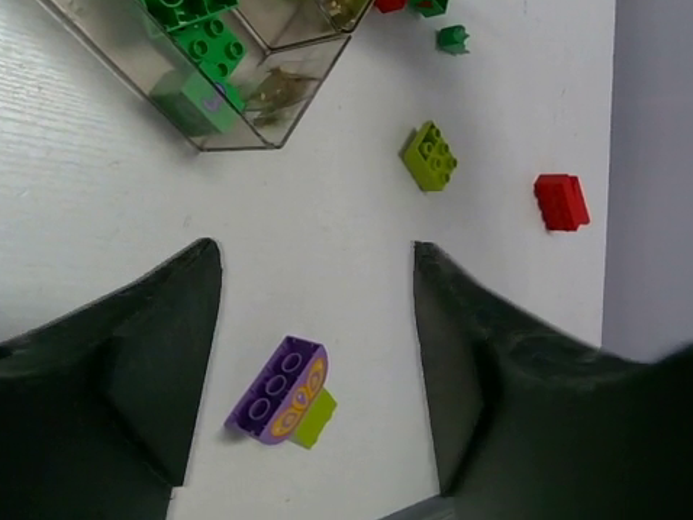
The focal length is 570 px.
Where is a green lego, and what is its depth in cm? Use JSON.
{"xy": [428, 158], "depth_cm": 43.4}
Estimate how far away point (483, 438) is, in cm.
7.7
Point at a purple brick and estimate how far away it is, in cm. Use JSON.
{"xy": [280, 394], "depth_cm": 32.3}
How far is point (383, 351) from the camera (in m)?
0.42
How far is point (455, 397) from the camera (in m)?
0.09
